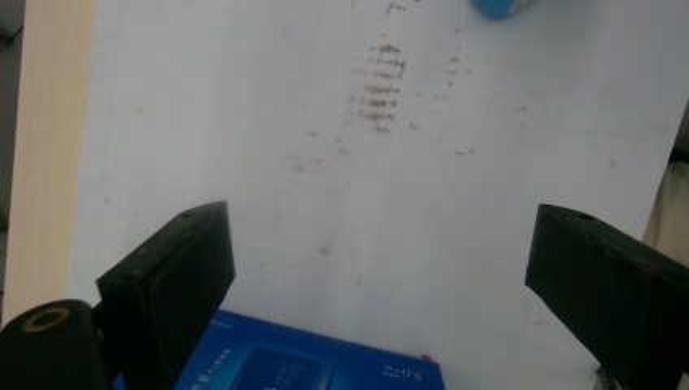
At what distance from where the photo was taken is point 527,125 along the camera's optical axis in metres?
0.28

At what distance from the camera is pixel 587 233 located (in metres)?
0.07

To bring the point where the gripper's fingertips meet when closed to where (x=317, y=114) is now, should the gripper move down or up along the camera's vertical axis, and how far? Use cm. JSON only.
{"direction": "up", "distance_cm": 7.5}

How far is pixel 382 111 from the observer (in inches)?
11.48

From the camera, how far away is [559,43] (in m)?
0.27

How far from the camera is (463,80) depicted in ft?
0.93

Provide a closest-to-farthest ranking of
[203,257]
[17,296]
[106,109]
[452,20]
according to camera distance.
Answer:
[203,257] → [452,20] → [106,109] → [17,296]

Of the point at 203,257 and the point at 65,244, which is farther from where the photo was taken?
the point at 65,244

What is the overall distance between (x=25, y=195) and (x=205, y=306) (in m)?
0.38

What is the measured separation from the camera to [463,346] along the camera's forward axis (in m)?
0.30

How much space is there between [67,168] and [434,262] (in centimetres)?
34.9

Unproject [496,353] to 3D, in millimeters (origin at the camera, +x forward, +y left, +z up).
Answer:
(300, -130, -135)

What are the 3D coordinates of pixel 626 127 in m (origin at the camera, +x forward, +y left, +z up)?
(0.274, -0.221, 0.053)

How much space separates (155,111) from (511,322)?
14.17 inches

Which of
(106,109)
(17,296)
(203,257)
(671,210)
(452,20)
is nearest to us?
(203,257)

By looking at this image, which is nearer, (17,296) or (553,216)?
(553,216)

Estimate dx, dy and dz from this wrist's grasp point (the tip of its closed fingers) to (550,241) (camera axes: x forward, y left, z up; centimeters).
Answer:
(-3.0, -3.9, -0.3)

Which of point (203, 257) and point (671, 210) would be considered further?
point (671, 210)

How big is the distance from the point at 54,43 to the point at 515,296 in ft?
1.53

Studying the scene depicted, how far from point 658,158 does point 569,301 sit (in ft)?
0.93

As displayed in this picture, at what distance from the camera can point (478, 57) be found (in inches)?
11.02

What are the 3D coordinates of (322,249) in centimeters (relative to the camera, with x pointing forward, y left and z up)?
(30.8, 1.9, -4.7)

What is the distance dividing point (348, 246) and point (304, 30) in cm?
18.6

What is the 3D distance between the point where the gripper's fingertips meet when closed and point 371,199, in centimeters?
18.6

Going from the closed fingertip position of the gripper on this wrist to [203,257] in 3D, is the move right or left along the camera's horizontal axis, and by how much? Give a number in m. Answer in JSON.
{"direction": "left", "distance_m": 0.041}

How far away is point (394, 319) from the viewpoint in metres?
0.31

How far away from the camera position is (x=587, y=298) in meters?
0.07
